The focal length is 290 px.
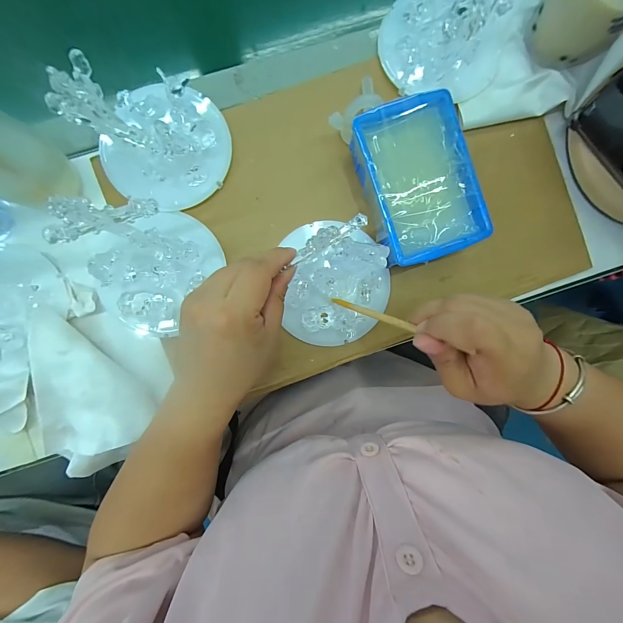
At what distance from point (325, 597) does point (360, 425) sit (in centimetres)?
17.6

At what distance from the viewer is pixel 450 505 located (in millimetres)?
194

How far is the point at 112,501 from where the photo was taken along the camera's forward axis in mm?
257

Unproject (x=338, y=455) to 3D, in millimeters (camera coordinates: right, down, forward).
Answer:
(21, 115, 234)

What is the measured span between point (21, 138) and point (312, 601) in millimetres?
393

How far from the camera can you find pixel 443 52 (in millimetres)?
305

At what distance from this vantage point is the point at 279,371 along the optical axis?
0.316 m

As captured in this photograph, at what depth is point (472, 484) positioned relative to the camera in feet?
0.658

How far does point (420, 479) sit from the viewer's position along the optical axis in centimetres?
20.9

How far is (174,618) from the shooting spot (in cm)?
17.7

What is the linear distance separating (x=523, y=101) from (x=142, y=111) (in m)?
0.398

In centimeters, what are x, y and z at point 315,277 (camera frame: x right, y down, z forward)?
(0.4, -3.5, 29.9)

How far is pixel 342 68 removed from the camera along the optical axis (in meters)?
0.318

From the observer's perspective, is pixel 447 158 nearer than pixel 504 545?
No

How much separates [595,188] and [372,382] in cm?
33.2

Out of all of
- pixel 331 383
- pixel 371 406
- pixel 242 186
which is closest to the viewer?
pixel 242 186

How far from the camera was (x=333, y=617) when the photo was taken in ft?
0.506

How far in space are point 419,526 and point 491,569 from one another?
4.0 cm

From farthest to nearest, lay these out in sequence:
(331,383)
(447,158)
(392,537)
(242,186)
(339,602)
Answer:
(331,383), (242,186), (447,158), (392,537), (339,602)

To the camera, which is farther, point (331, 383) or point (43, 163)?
point (331, 383)

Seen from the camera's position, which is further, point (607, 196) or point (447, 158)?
point (607, 196)

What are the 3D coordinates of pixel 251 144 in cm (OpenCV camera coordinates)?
(-6.4, -17.8, 31.2)

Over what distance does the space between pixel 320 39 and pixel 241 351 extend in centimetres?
35.6
